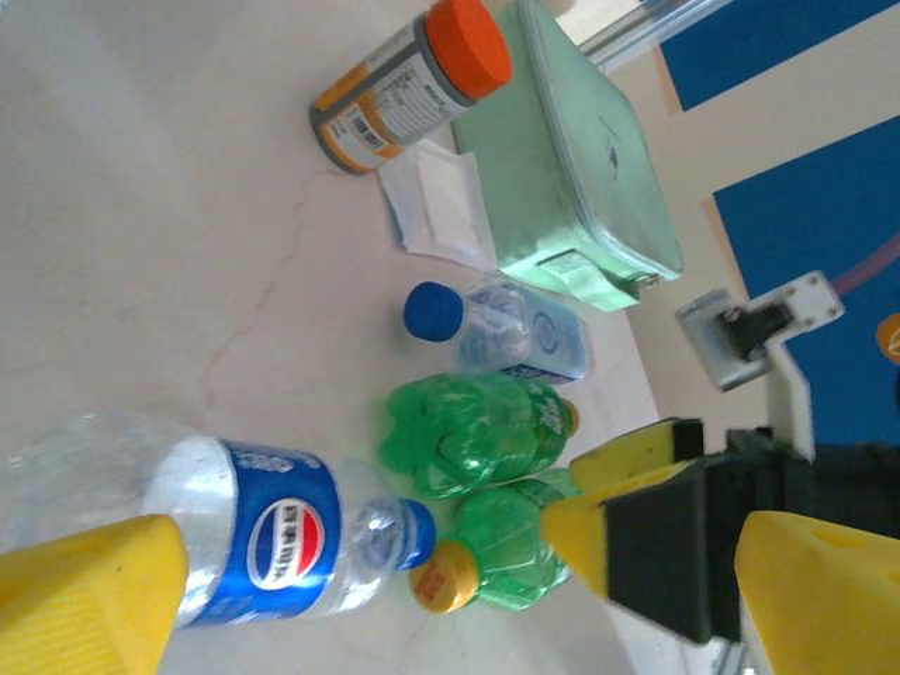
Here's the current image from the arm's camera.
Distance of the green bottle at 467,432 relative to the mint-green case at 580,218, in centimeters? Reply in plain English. Just about 20.4 cm.
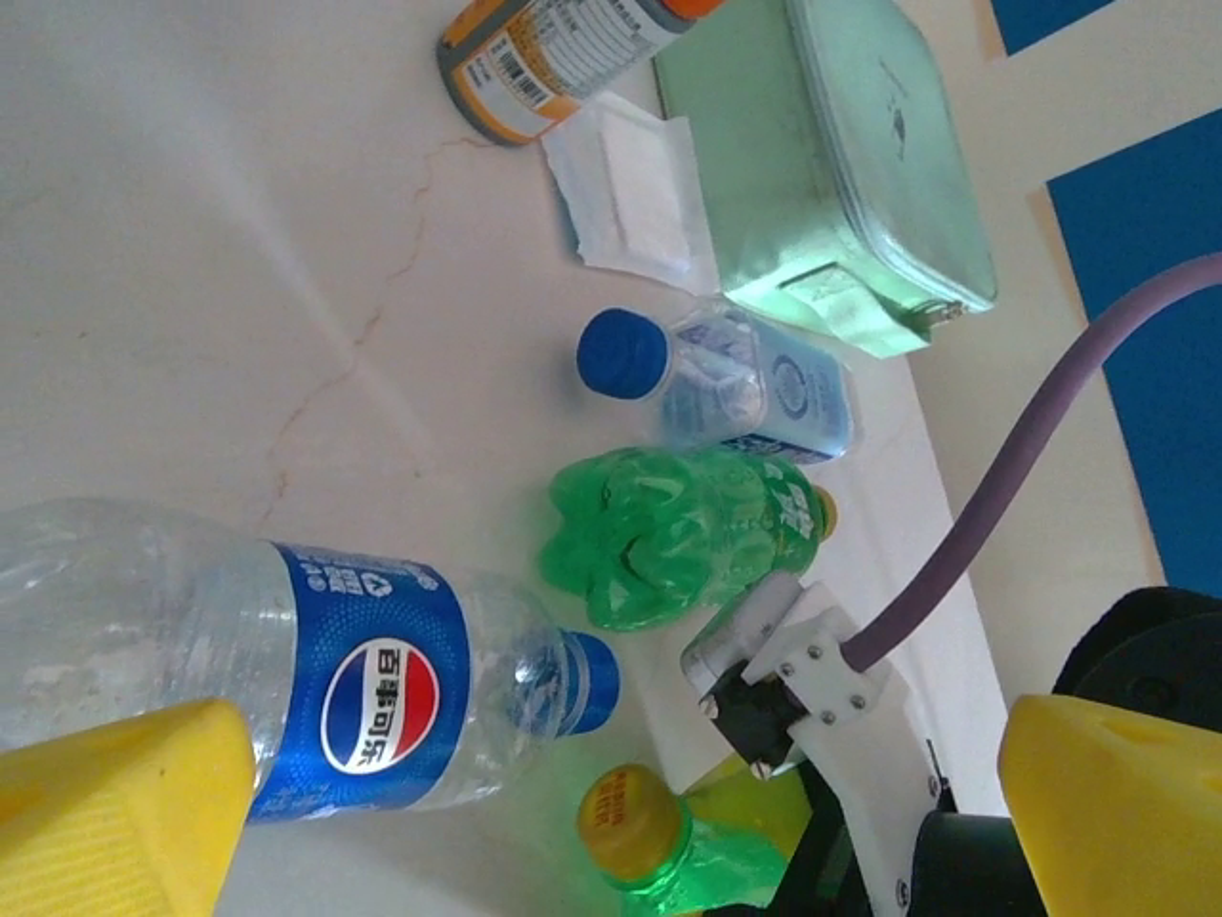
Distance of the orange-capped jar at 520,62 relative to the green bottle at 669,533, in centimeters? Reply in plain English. Just about 17.6 cm.
